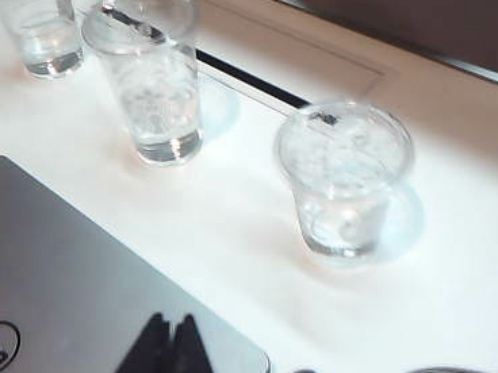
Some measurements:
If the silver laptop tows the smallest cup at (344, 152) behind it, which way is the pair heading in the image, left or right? left
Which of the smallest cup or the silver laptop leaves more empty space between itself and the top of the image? the silver laptop
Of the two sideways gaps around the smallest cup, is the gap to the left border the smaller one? no
